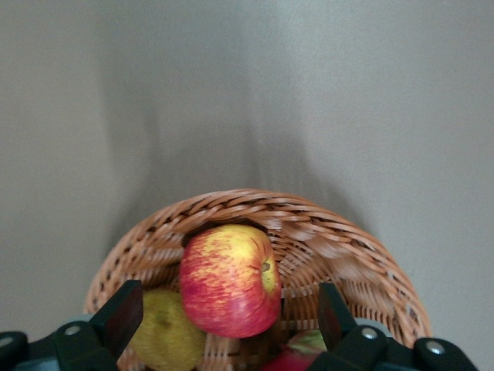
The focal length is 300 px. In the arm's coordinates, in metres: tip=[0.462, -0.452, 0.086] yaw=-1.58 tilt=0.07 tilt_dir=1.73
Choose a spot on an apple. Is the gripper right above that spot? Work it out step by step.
Apple: pixel (231, 279)
Where the gripper would land: (232, 294)
Gap right in the picture: about -0.001 m
Gap up in the picture: about 0.009 m
Picture right, in the arm's axes = (cos(yaw), sin(yaw)) = (cos(-1.58), sin(-1.58)) = (-0.009, -1.000)
Picture up, in the arm's axes = (-sin(yaw), cos(yaw)) = (1.000, -0.009)
Move = gap right * picture right + gap up * picture up = -0.001 * (-0.009, -1.000) + 0.009 * (1.000, -0.009) = (0.009, 0.001) m
Goal = tip + move = (0.462, -0.452) + (0.009, 0.001) = (0.471, -0.451) m
Length of the move = sqrt(0.009^2 + 0.001^2) = 0.009 m
Lined up (within 0.02 m)? 0.009 < 0.02, so yes
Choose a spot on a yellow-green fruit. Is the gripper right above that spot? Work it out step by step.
Yellow-green fruit: pixel (164, 333)
Where the gripper would land: (232, 294)
Gap right in the picture: about -0.051 m
Gap up in the picture: about -0.037 m
Picture right, in the arm's axes = (cos(yaw), sin(yaw)) = (cos(-1.58), sin(-1.58)) = (-0.009, -1.000)
Picture up, in the arm's axes = (-sin(yaw), cos(yaw)) = (1.000, -0.009)
Move = gap right * picture right + gap up * picture up = -0.051 * (-0.009, -1.000) + (-0.037) * (1.000, -0.009) = (-0.037, 0.051) m
Goal = tip + move = (0.462, -0.452) + (-0.037, 0.051) = (0.425, -0.401) m
Length of the move = sqrt((-0.037)^2 + 0.051^2) = 0.063 m
Lined up (within 0.02 m)? 0.063 >= 0.02, so no
